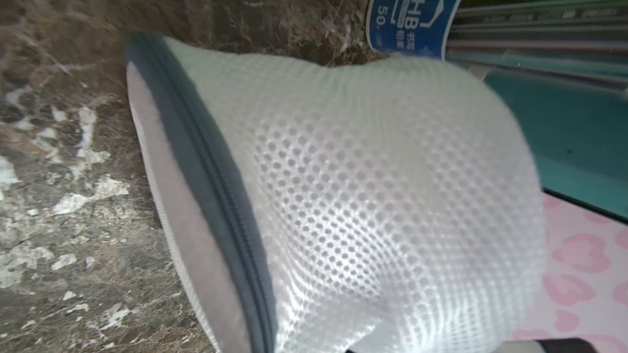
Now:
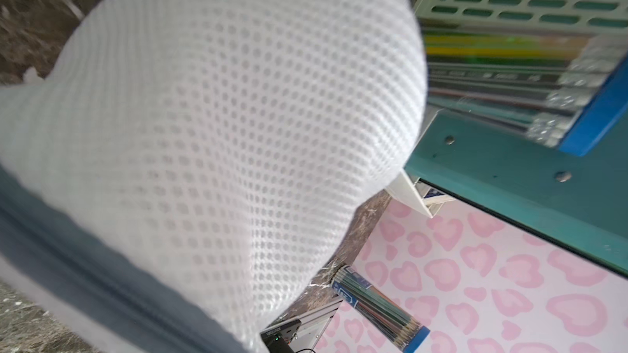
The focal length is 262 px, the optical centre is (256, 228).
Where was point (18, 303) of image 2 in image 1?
[4, 335]
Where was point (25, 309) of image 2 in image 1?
[13, 340]
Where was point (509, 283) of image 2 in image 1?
[565, 268]
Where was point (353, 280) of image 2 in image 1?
hidden
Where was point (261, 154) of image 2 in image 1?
moved
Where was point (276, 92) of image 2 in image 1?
moved
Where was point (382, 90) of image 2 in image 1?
moved
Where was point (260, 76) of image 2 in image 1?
moved
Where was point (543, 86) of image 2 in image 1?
out of view
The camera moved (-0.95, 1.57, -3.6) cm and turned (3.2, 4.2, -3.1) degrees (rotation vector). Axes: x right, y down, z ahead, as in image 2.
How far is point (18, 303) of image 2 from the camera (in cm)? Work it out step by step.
Same point in image 1: (4, 335)
Lens distortion: small, but non-square pixels can throw off triangulation
Estimated depth ≈ 19.8 cm
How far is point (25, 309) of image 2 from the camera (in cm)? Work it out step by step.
Same point in image 1: (13, 340)
Lens distortion: small, but non-square pixels can throw off triangulation
Estimated depth ≈ 20.4 cm
